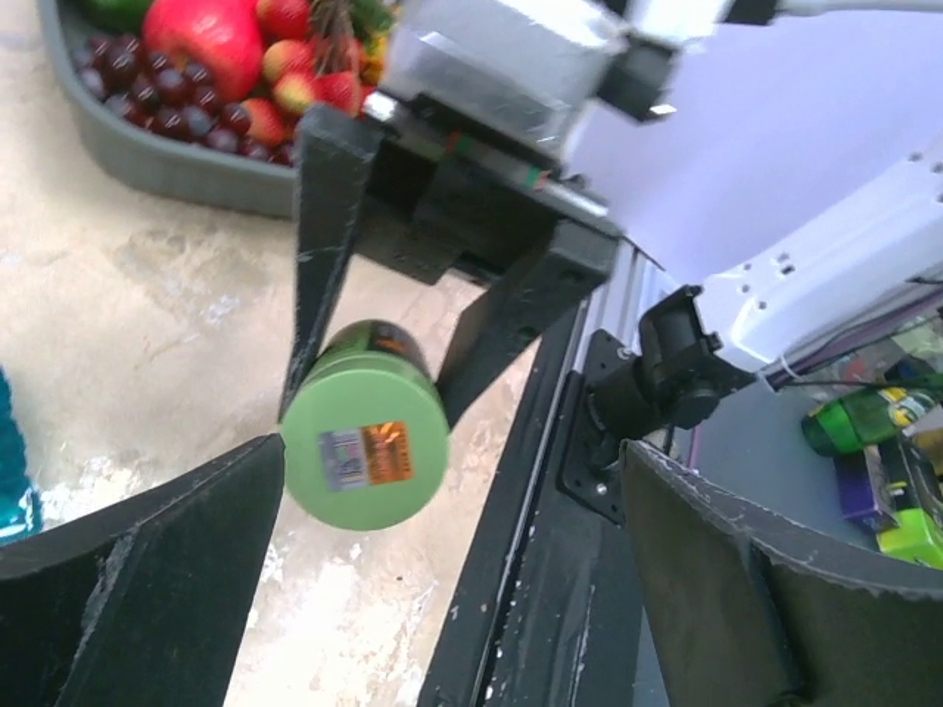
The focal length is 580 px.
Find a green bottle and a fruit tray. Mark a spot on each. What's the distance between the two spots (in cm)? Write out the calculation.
Green bottle: at (865, 419), depth ≈ 69.4 cm
Fruit tray: at (155, 165), depth ≈ 35.1 cm
Gap in the image plane ≈ 69.8 cm
Depth gap = 69.4 - 35.1 = 34.3 cm
Straight-line distance = sqrt(gap in the image plane^2 + depth gap^2) = sqrt(69.8^2 + 34.3^2) = 77.8 cm
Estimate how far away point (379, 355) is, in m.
0.179
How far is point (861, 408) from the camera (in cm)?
69.9
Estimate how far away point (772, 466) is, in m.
0.653
